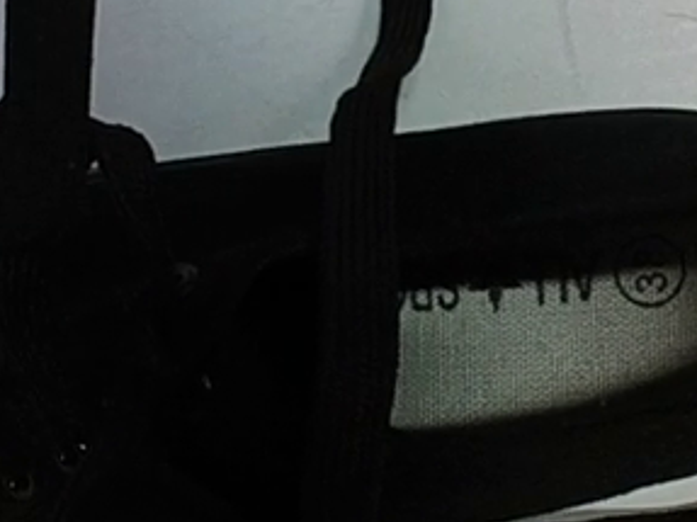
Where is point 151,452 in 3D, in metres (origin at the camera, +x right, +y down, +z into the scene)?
(-0.030, 0.030, 0.122)

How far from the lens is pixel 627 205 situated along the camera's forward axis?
0.11m

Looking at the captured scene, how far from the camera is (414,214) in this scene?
0.412 ft

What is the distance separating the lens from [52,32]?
0.271ft

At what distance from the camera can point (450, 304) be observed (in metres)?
0.15

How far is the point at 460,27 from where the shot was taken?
0.17 metres

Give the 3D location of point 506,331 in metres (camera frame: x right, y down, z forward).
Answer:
(0.028, 0.013, 0.147)

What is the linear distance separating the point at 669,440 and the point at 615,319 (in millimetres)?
25

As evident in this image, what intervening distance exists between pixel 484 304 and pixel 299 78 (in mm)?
69

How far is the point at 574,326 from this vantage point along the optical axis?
0.468 ft

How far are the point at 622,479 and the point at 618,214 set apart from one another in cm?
4.7

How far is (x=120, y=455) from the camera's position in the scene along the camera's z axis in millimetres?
124

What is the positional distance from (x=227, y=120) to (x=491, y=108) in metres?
0.06

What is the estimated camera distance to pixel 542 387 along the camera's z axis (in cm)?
14.4

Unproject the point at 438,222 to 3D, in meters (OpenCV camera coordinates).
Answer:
(0.013, -0.006, 0.123)

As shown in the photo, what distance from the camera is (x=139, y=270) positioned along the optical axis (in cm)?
13.1

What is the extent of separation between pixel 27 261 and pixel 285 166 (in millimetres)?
48

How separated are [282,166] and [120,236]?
32 mm
